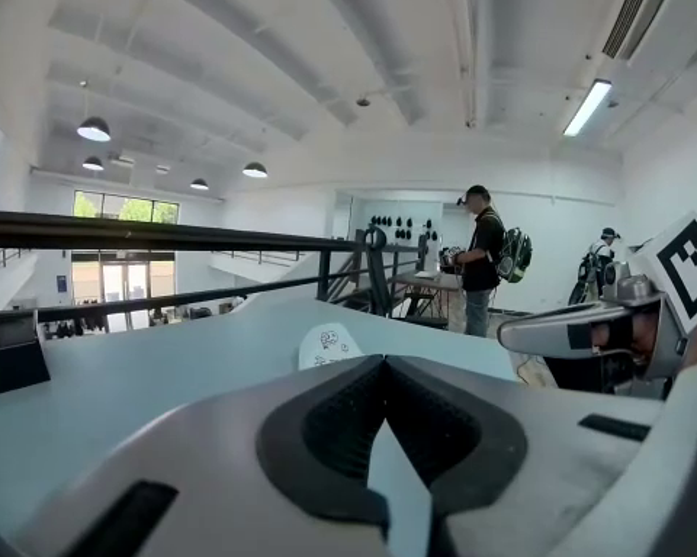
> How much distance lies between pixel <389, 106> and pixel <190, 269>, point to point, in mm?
7052 mm
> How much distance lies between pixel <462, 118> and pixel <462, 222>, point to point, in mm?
2540 mm
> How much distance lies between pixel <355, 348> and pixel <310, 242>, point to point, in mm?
793 mm
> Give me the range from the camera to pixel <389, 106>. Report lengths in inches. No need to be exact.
126 in
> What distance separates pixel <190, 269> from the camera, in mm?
6325 mm
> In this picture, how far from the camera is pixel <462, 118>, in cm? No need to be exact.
314 cm
